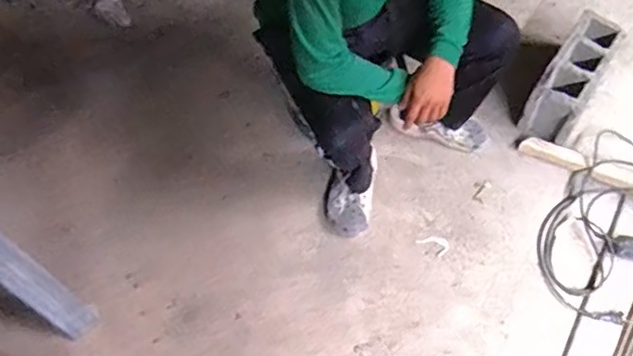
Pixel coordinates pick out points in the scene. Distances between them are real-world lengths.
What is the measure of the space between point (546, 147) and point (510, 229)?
26.8 centimetres

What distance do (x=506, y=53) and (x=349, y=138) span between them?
0.45m

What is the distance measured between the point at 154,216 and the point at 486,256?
2.864ft

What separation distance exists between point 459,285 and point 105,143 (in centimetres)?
105.3

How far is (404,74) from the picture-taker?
4.173 ft

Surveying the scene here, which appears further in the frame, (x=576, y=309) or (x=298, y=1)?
(x=576, y=309)

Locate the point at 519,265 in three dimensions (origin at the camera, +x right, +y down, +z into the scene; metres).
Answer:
(0.524, 0.228, 1.475)

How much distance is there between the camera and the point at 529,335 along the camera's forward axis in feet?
4.55

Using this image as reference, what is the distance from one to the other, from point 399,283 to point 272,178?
439 mm

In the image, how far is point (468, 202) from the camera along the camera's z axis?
5.155ft

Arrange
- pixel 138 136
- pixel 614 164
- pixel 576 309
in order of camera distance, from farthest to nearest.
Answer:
1. pixel 138 136
2. pixel 614 164
3. pixel 576 309

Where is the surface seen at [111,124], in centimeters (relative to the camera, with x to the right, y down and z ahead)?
(-58.4, -15.4, 178.2)

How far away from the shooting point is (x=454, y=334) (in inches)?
55.08

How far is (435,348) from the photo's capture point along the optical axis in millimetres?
1380

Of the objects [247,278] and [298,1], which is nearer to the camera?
[298,1]

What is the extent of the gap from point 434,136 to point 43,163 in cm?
106.3

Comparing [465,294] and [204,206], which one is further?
[204,206]

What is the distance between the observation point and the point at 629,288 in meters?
1.41

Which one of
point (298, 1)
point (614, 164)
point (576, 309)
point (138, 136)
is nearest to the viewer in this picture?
point (298, 1)

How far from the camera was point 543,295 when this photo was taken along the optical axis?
143.2 cm

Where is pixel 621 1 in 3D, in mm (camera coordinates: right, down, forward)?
(1041, -605, 1914)

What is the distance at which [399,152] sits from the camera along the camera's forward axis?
5.392ft

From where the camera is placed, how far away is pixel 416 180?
1.60 meters
